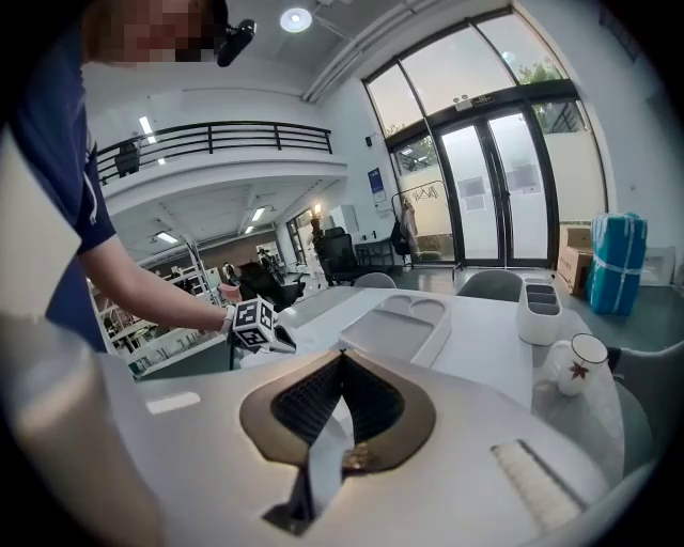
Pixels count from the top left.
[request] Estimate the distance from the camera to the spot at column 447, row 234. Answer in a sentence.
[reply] The camera is 244cm from the spot at column 447, row 234.
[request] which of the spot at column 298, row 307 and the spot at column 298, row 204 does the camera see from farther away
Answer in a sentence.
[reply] The spot at column 298, row 204, it's more distant.
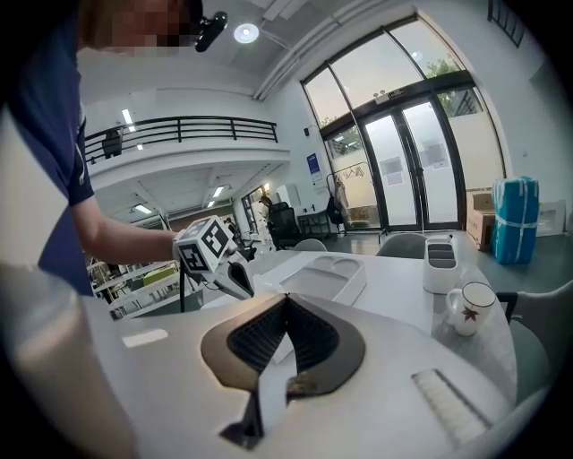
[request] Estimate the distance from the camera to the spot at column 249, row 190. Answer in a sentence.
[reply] The camera is 500cm from the spot at column 249, row 190.
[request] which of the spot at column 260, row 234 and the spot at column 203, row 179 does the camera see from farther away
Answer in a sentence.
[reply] The spot at column 260, row 234, it's more distant.
